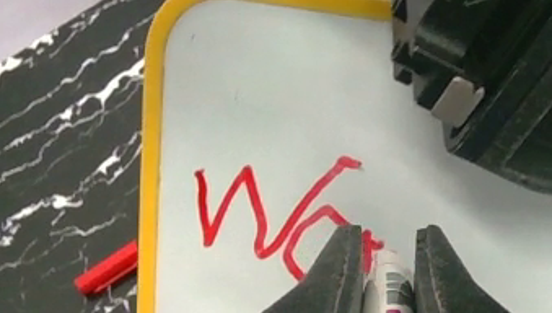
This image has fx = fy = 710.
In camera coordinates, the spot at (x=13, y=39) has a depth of 61.8 centimetres.
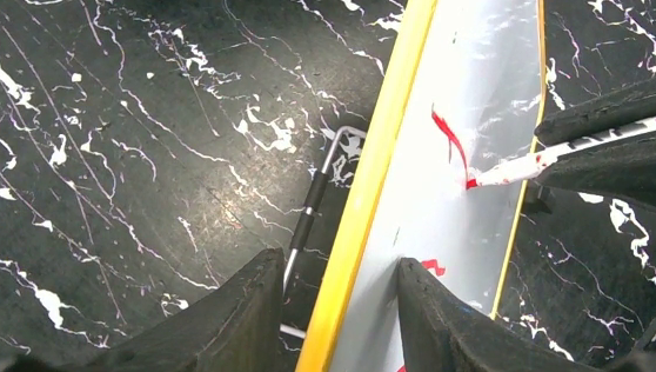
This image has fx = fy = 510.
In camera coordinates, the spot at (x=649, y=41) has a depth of 42.9 centimetres.
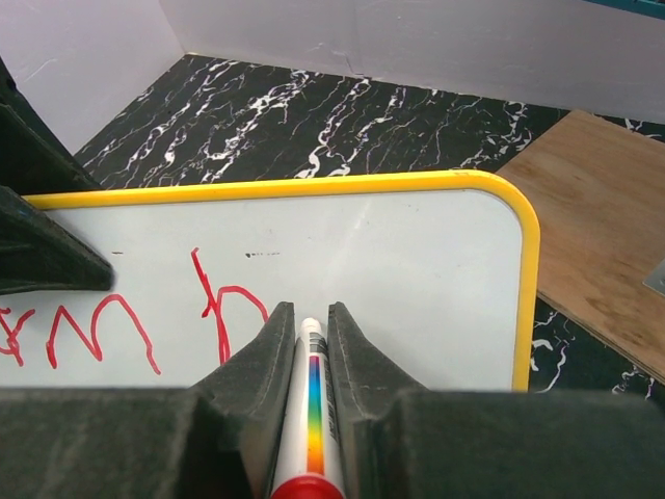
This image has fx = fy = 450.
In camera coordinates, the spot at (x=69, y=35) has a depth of 67.2 centimetres.
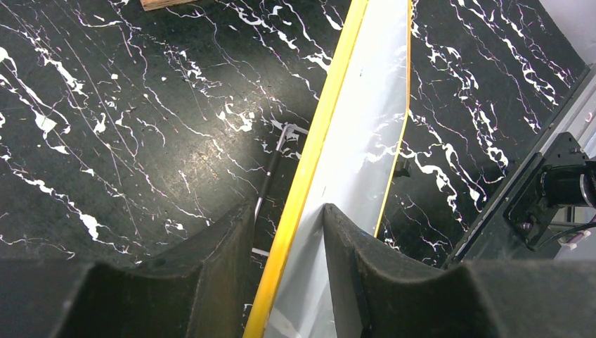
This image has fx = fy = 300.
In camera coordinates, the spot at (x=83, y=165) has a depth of 30.3 centimetres.
